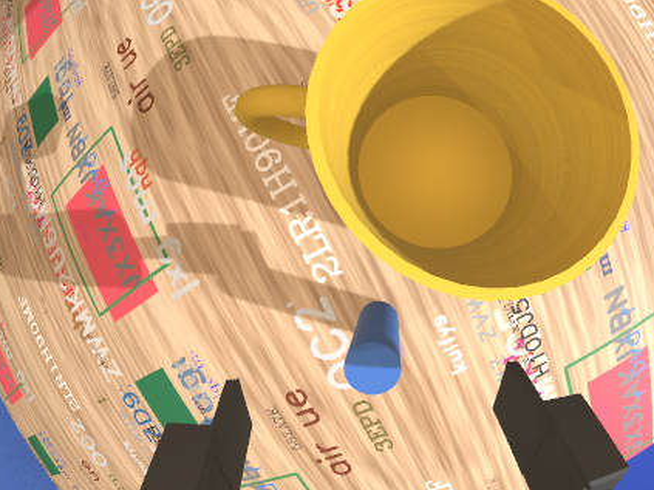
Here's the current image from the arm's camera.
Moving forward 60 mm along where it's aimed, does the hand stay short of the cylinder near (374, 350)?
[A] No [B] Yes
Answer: A
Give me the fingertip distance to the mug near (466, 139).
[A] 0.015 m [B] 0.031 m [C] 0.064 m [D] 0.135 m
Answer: D
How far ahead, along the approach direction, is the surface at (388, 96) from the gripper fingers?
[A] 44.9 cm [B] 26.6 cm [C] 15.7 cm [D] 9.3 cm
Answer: D
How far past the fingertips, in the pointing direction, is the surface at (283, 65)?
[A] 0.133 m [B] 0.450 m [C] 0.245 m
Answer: A
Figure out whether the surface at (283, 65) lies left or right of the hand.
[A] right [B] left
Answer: B
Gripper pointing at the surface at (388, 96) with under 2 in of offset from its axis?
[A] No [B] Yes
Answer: A
